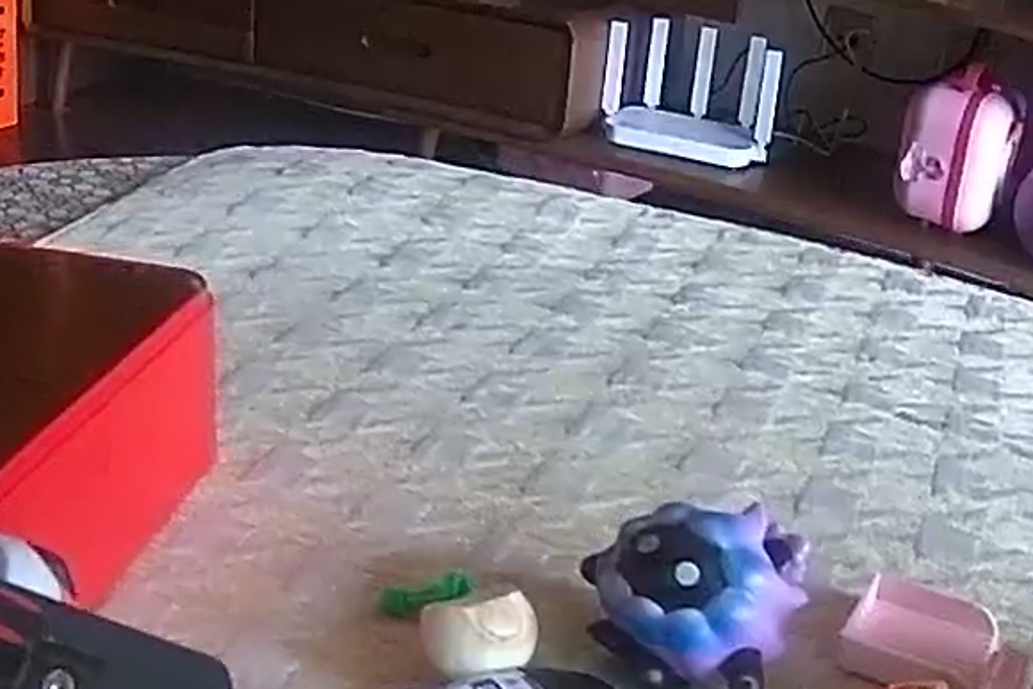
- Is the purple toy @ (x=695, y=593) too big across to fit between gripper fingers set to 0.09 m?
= no
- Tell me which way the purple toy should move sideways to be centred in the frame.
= left
